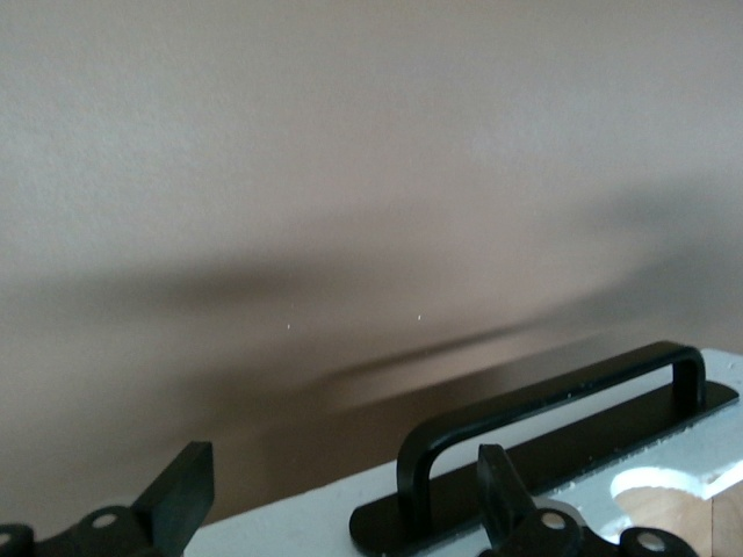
Am I to the right of the handle at [545, 400], meaning I should slide left? True or false?

false

How far does the handle at [545, 400] lie from the point of view of this shot (mm)? No need to be exact. Leave out the unit.

187

